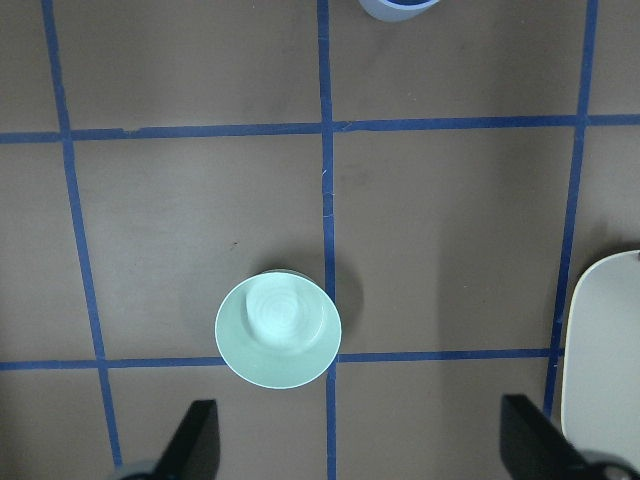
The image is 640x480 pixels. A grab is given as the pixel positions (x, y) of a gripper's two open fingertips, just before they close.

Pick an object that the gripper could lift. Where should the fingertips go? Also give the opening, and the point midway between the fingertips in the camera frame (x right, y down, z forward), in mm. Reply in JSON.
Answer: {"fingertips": [[210, 307], [249, 315]], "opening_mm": 38, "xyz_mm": [-91, 71, 460]}

